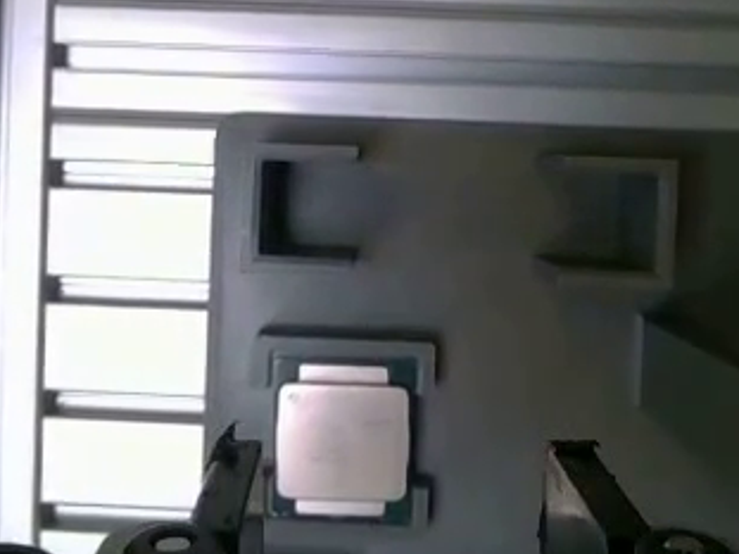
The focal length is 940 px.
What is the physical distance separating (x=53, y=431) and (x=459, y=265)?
0.494 feet

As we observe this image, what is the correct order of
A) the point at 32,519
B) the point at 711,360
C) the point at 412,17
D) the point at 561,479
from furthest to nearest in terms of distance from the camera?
the point at 32,519 > the point at 412,17 > the point at 711,360 > the point at 561,479

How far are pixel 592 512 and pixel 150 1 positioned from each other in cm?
23.9

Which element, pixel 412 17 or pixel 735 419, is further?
pixel 412 17

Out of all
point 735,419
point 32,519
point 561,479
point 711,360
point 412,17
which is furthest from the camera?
point 32,519

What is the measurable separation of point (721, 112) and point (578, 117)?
0.048 metres

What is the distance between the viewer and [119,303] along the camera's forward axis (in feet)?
1.051

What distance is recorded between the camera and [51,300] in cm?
32.0

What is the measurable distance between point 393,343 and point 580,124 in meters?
0.096

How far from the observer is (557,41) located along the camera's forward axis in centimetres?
31.1

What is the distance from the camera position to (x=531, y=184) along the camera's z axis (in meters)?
0.312

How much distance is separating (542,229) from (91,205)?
152 mm

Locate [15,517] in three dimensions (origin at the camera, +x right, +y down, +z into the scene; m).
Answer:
(-0.123, 0.083, 0.329)

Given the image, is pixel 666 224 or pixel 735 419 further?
pixel 666 224

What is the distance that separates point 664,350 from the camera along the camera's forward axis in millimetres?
299

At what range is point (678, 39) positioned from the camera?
0.312 metres

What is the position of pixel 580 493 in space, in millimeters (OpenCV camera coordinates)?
(30, 30, 138)

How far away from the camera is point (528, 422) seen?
32.1 centimetres

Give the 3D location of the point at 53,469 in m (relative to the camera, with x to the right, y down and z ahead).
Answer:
(-0.109, 0.066, 0.328)

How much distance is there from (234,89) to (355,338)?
0.092 metres

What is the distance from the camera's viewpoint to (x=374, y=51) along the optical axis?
1.019 feet

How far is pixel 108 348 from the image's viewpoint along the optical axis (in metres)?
0.322

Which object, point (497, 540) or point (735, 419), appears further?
point (497, 540)
